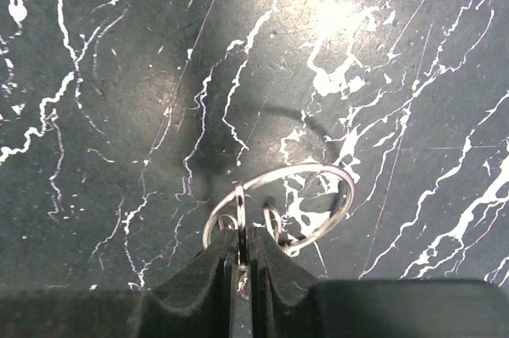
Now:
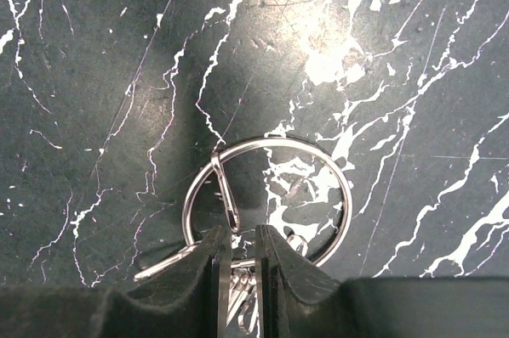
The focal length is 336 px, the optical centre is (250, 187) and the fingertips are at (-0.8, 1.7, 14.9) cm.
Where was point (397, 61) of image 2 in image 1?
[393, 71]
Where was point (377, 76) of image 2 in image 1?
[376, 85]
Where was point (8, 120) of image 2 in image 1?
[70, 142]
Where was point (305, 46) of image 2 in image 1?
[313, 65]
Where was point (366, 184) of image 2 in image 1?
[371, 176]
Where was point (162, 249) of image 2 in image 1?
[198, 239]
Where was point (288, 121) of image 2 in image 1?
[301, 128]
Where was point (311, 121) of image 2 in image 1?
[321, 126]
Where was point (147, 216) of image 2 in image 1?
[185, 213]
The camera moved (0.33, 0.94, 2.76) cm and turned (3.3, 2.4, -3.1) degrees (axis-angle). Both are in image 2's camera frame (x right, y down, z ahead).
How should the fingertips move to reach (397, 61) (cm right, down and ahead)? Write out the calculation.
In image 1: (393, 71)
Lens distortion: small
With the camera's turn undone = (393, 71) rotated by (-3.3, -2.4, 3.1) degrees = (380, 101)
Disparity in y = 101 − 61 = 40 px
Pixels from centre = 101 − 187 = -86 px
Depth = (focal length × move down − pixels from centre × move ahead) ÷ disparity = (336 × 0.94 − (-86) × 2.76) ÷ 40 = (315.84 − (-237.36)) ÷ 40 = 553.2 ÷ 40 = 13.8 cm
Right of the camera = (x − centre x) × depth ÷ focal length = (397 − 250) × 13.8 ÷ 336 = 6.0 cm
Down from the camera = (y − centre y) × depth ÷ focal length = (61 − 187) × 13.8 ÷ 336 = -5.2 cm
Offset = (right, down, depth) − fingertips = (6.0, -5.2, 13.8) − (-0.8, 1.7, 14.9) = (6.8, -6.9, -1.1) cm
Between the fingers? no
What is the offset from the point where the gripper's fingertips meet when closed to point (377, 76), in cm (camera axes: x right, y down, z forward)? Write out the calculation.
In image 1: (376, 85)
Lens distortion: small
With the camera's turn undone = (376, 85) rotated by (-3.3, -2.4, 3.1) degrees = (363, 113)
Disparity in y = 113 − 76 = 37 px
Pixels from centre = 113 − 187 = -74 px
Depth = (focal length × move down − pixels from centre × move ahead) ÷ disparity = (336 × 0.94 − (-74) × 2.76) ÷ 37 = (315.84 − (-204.24)) ÷ 37 = 520.08 ÷ 37 = 14.1 cm
Right of the camera = (x − centre x) × depth ÷ focal length = (377 − 250) × 14.1 ÷ 336 = 5.3 cm
Down from the camera = (y − centre y) × depth ÷ focal length = (76 − 187) × 14.1 ÷ 336 = -4.7 cm
Offset = (right, down, depth) − fingertips = (5.3, -4.7, 14.1) − (-0.8, 1.7, 14.9) = (6.1, -6.4, -0.8) cm
Between the fingers? no
